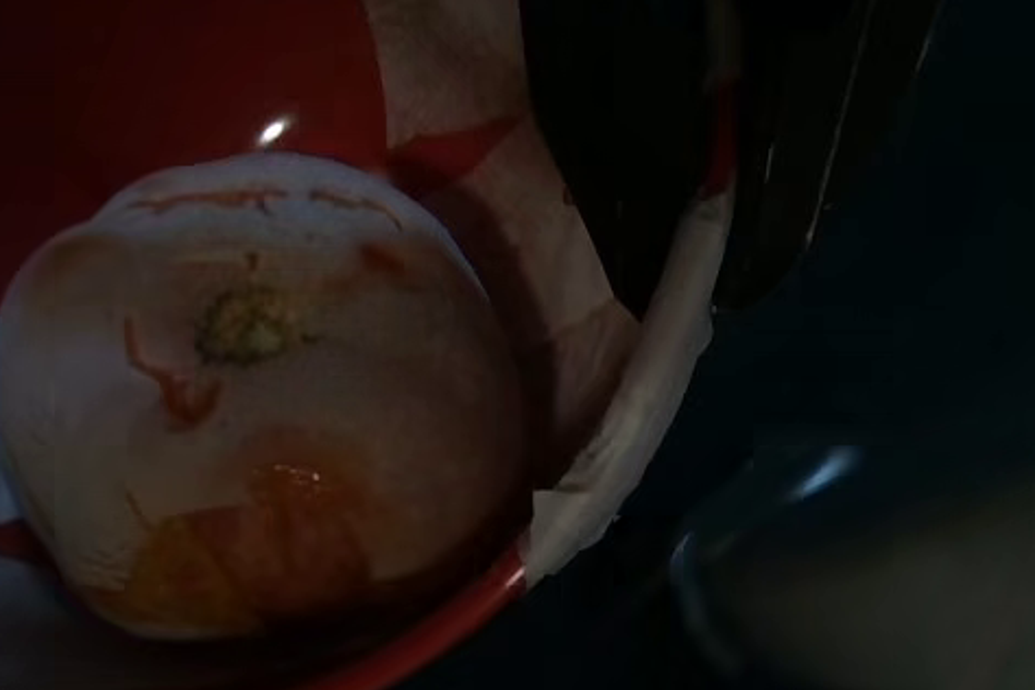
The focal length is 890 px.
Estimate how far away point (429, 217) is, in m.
0.132
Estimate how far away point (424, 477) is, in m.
0.110
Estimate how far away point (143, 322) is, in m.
0.112
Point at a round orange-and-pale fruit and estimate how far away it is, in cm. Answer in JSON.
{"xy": [260, 422], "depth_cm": 10.8}
